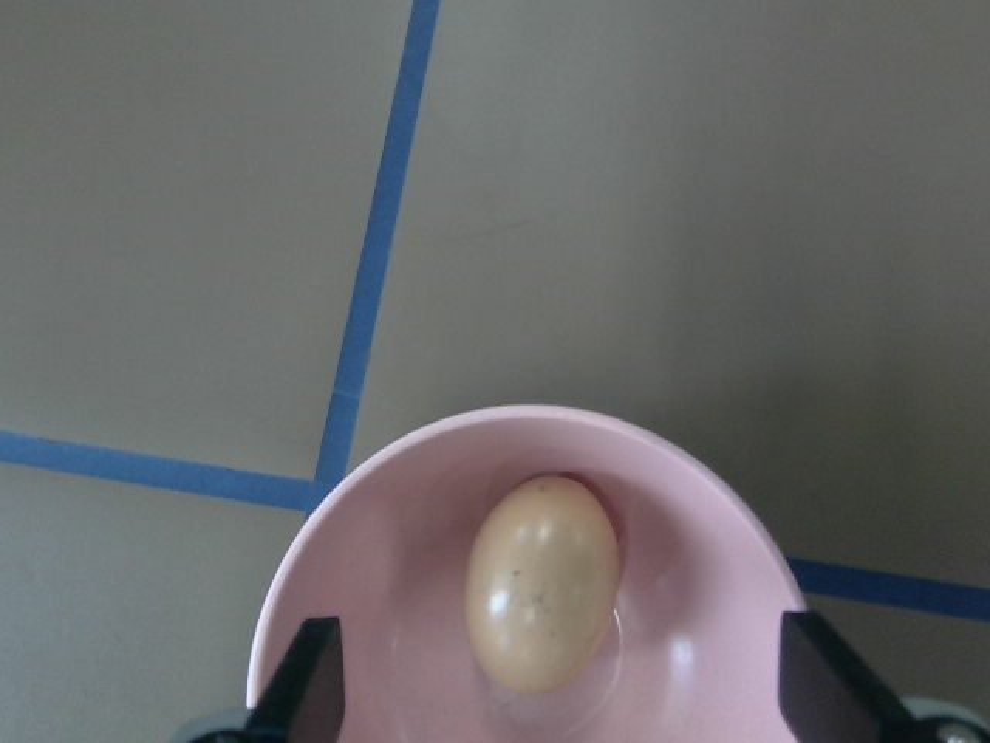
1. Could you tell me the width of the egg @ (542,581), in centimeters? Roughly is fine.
It measures about 4 cm.
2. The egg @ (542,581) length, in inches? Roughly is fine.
That's around 2 in.
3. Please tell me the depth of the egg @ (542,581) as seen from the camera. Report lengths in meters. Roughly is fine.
The egg @ (542,581) sits about 0.19 m away.
